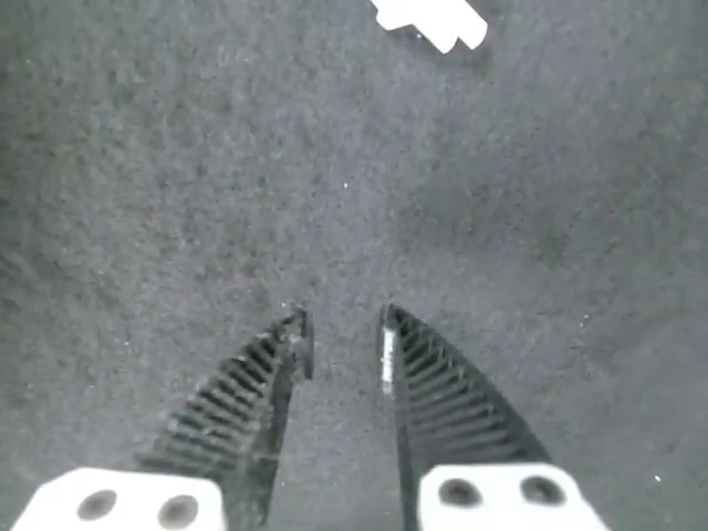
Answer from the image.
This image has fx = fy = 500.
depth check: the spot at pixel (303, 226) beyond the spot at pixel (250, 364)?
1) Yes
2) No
1
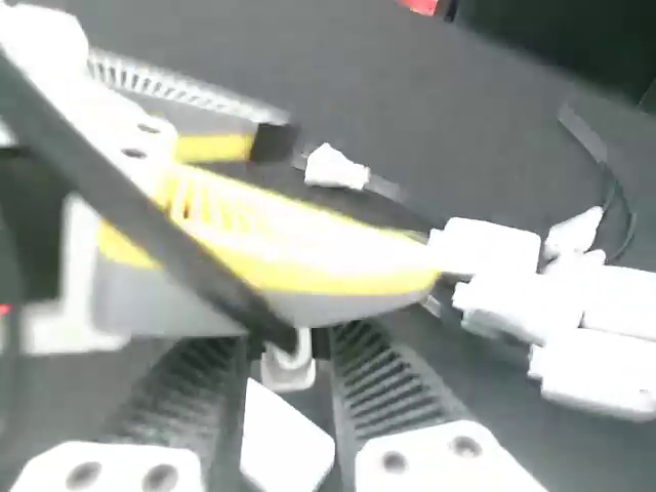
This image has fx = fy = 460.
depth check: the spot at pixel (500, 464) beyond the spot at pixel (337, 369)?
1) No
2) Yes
1
